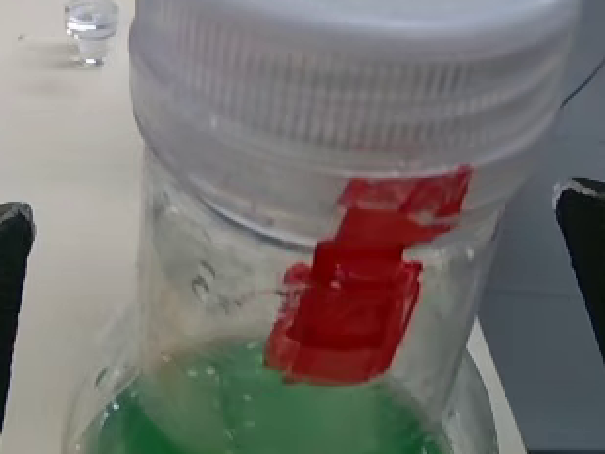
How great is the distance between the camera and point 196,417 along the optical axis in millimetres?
102

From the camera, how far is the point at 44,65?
0.391 metres

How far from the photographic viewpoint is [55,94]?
374 mm

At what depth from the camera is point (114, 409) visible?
11.3 centimetres

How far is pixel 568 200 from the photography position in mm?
92
